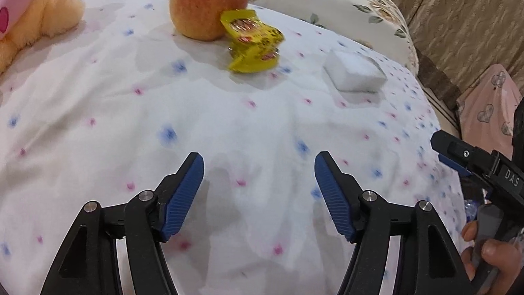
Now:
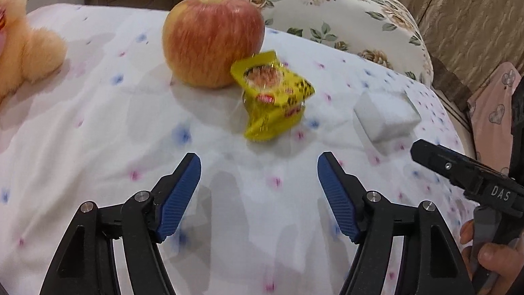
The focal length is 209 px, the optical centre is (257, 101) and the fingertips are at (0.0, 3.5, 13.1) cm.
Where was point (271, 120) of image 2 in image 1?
[249, 56]
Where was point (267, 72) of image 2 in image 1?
[247, 24]
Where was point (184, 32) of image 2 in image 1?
out of view
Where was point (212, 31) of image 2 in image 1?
out of view
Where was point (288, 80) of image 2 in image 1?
[264, 29]
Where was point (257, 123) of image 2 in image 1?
[238, 59]
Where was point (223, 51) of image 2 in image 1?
[216, 6]
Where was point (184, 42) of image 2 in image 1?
out of view
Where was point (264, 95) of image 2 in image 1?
[243, 37]
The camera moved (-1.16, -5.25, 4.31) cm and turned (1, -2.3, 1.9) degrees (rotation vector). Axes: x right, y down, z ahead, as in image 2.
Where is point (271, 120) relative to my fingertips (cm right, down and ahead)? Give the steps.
Match in image 1: (249, 56)
Lens distortion: small
Corrected for the turn = (249, 56) rotated by (-1, 2.3, -1.9) degrees = (256, 60)
Disparity in y = 60 - 120 = -60 px
Pixels from centre = 60 - 101 = -41 px
Depth = (focal length · move down - pixels from centre · move ahead) / disparity = (209 · (-5.25) - (-41) · 4.31) / (-60) = (-1097.25 - (-176.71)) / (-60) = -920.54 / (-60) = 15.3 cm
Right of the camera = (x - centre x) · depth / focal length = (271 - 257) · 15.3 / 209 = 1.0 cm
Down from the camera = (y - centre y) · depth / focal length = (120 - 101) · 15.3 / 209 = 1.4 cm
From the fingertips = (right, down, depth) - fingertips = (1.0, 1.4, 15.3) - (0.0, 3.5, 13.1) = (1.0, -2.1, 2.2) cm
Would the fingertips close on that exact spot? no
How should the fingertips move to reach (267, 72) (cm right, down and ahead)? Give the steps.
Match in image 1: (247, 24)
Lens distortion: too large to triangulate
Depth by eye ≈ 15.8 cm
Right of the camera = (x - centre x) · depth / focal length = (267 - 257) · 15.8 / 209 = 0.8 cm
Down from the camera = (y - centre y) · depth / focal length = (72 - 101) · 15.8 / 209 = -2.2 cm
From the fingertips = (right, down, depth) - fingertips = (0.8, -2.2, 15.8) - (0.0, 3.5, 13.1) = (0.8, -5.7, 2.7) cm
Would the fingertips close on that exact spot? no
